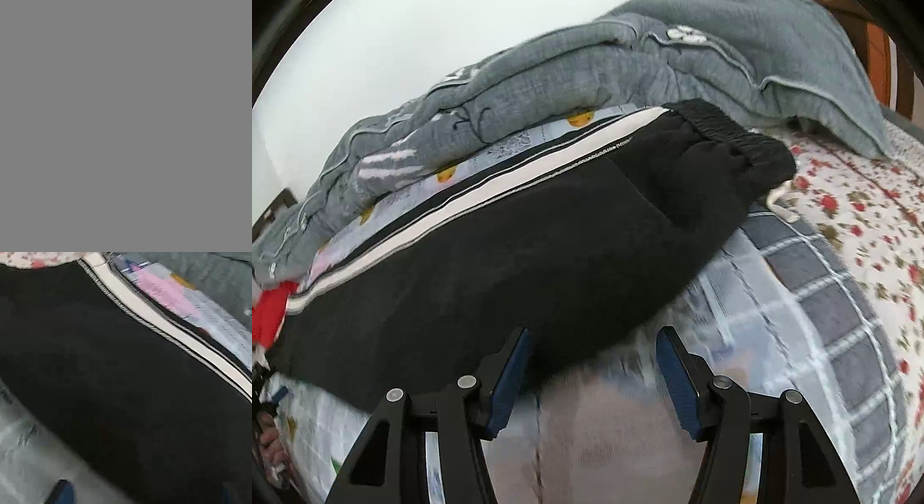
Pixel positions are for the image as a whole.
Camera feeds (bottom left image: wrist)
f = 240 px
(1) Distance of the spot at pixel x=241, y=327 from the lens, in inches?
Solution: 15.4
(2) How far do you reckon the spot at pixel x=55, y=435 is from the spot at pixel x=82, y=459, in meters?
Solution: 0.018
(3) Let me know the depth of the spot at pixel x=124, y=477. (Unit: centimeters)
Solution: 11.1
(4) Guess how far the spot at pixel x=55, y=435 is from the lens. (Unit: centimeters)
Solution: 11.4
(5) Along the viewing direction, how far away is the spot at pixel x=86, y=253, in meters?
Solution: 0.379
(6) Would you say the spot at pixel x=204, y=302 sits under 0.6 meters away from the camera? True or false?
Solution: True.
